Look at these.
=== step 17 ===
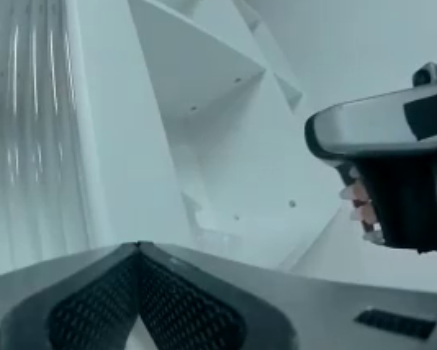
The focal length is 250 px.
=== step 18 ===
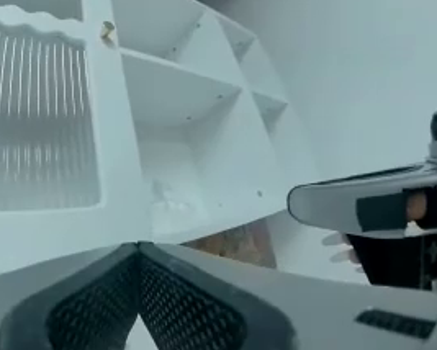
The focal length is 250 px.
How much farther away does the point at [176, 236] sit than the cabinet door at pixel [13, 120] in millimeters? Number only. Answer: 152
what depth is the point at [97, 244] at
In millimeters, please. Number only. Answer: 231
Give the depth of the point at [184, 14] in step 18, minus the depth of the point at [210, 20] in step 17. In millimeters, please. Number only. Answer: 102
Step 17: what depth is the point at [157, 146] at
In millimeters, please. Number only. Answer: 145
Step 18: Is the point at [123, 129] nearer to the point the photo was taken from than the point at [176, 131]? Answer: yep
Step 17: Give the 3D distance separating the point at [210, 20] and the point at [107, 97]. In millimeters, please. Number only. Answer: 535
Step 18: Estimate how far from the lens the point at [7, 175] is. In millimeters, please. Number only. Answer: 179
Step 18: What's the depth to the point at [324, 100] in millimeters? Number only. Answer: 1059
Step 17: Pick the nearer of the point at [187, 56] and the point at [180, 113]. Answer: point at [187, 56]
